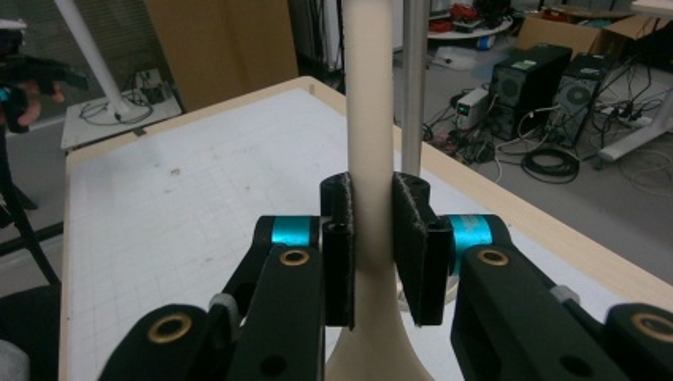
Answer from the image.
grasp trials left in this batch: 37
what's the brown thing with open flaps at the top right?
a cardboard box

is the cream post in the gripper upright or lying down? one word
upright

Q: distance between the point at (630, 280) and the spot at (369, 119)?
412 mm

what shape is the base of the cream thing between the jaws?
flared, like a cone

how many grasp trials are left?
37 trials

How far does the point at (618, 123) sit from the point at (223, 267)?
2001 mm

